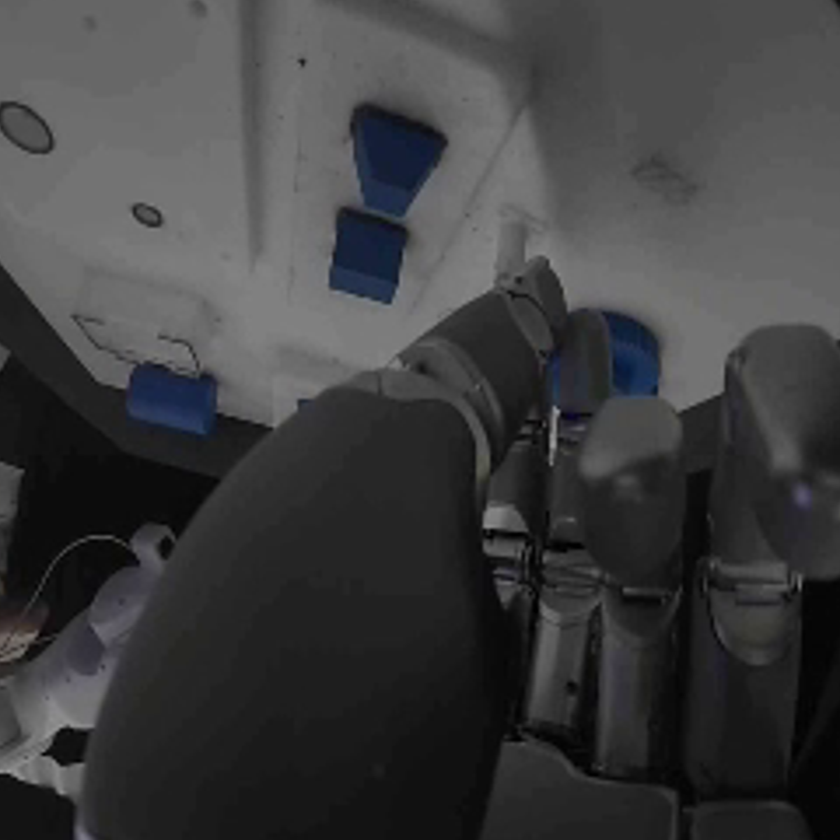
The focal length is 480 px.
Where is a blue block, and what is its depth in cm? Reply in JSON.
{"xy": [393, 155], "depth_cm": 10.4}
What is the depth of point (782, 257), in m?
0.125
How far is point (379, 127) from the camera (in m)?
0.104
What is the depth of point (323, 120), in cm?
10.9
